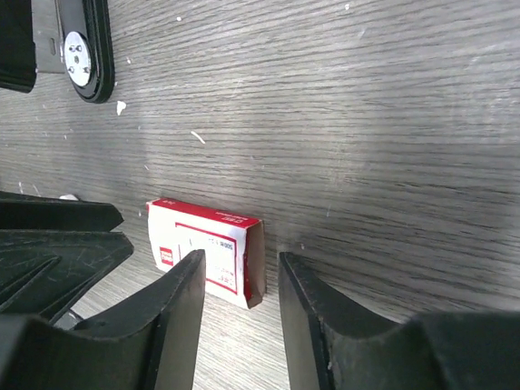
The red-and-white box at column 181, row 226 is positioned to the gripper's left.
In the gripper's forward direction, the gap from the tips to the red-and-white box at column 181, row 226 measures 0.025 m.
